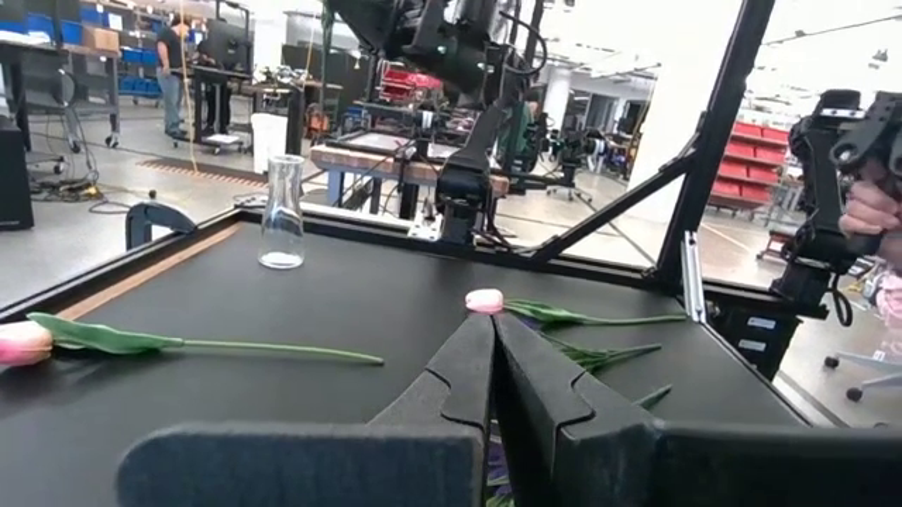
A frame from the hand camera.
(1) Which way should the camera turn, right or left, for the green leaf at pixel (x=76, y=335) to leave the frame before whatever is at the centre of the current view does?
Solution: Right.
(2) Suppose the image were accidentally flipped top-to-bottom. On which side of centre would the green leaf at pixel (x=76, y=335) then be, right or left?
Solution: Left.
